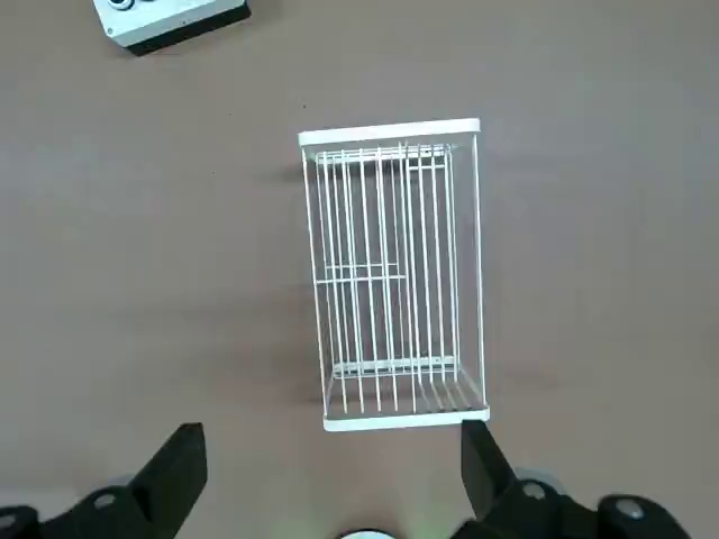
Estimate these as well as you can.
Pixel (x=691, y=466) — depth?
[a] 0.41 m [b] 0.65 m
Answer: [b]
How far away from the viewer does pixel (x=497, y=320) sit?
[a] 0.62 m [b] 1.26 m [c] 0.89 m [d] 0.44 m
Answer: [a]
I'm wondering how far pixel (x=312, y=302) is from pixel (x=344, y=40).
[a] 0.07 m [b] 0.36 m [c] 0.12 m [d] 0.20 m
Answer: [b]
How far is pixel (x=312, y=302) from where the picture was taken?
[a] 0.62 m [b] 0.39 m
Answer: [a]
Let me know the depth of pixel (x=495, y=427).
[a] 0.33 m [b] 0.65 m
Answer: [b]
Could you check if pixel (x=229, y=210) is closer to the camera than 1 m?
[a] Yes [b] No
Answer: [a]
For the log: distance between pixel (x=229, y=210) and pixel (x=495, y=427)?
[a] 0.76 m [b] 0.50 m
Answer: [b]
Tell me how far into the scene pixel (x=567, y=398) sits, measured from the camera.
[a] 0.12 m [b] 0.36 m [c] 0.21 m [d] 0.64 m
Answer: [d]
